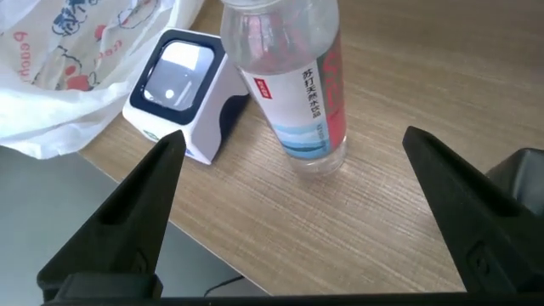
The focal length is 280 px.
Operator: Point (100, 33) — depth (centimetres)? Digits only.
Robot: 42.4
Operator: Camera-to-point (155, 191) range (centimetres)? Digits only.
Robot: 9.5
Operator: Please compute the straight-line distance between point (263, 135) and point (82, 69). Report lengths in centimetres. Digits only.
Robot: 32.2
